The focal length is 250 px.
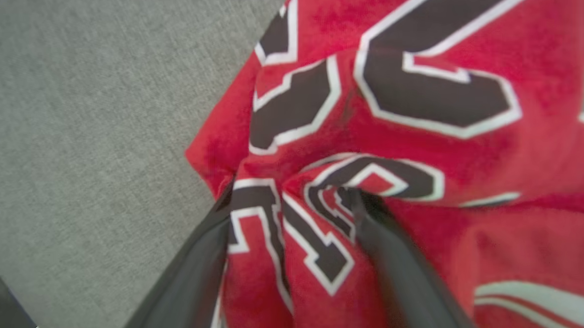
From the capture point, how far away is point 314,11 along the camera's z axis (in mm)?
72

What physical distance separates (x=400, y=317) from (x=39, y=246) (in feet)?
0.501

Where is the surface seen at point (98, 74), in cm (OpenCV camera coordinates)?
(-7.5, -3.4, 9.4)

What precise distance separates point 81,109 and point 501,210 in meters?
0.146

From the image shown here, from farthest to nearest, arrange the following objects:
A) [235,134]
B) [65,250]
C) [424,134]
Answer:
[65,250], [235,134], [424,134]

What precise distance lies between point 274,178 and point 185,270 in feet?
0.119

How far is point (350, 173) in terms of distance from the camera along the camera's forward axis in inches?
2.68

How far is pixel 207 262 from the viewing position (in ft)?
0.230

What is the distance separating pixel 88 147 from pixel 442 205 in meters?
0.128

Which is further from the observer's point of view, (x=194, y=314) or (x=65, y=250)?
(x=65, y=250)

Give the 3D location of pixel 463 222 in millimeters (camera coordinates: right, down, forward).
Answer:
(46, 16, 64)

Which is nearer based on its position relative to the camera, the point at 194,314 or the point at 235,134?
the point at 194,314

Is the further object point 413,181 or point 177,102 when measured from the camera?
point 177,102

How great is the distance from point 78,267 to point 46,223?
0.080ft

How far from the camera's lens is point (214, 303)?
0.071 m

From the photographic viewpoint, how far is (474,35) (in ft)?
0.200

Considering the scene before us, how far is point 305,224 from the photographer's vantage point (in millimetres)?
76

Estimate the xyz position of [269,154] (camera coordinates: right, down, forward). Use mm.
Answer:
(-7, -3, 75)

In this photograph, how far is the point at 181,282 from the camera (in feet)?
0.208

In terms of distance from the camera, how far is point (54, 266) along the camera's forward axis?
0.112 meters

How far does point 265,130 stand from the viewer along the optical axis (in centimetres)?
7.5

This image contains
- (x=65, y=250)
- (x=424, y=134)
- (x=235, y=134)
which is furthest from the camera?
(x=65, y=250)

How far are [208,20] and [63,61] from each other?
59mm
